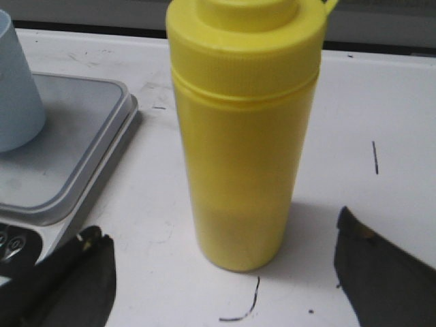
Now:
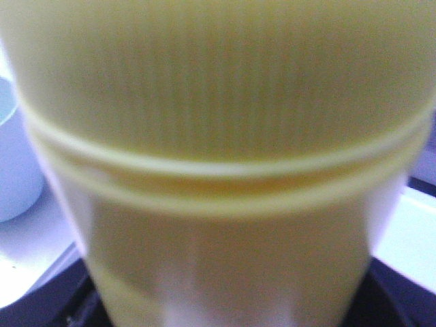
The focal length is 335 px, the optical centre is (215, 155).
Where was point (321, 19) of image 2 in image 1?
out of view
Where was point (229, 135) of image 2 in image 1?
out of view
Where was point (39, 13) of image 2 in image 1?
out of view
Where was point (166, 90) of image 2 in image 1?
out of view
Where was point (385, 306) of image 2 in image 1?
on the gripper
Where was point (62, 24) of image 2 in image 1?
out of view
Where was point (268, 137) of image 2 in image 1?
out of view
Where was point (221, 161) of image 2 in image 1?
out of view
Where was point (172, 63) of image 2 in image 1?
out of view
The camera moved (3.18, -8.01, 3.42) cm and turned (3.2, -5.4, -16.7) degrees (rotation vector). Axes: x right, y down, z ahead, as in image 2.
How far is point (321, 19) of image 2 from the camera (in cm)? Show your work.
In image 1: out of view, so can't triangulate
Depth by eye ≈ 13.3 cm
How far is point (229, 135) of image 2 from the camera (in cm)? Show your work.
In image 1: out of view, so can't triangulate
Depth by eye ≈ 15.0 cm
